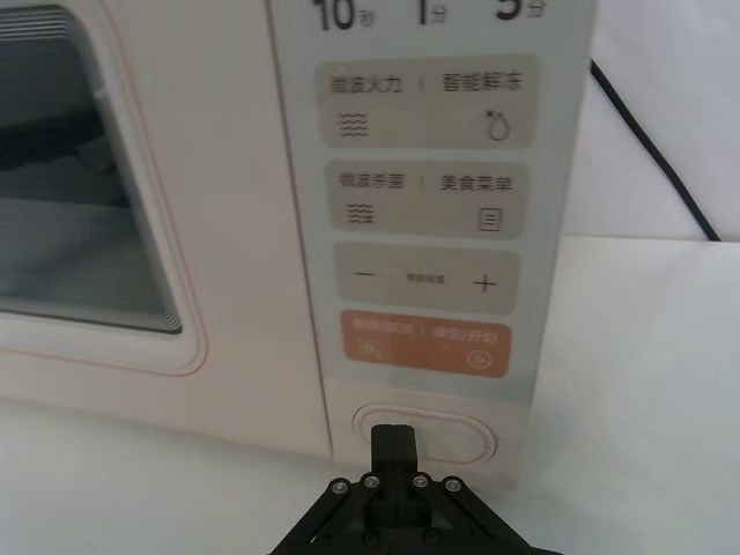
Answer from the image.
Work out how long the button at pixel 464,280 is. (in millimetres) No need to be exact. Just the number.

59

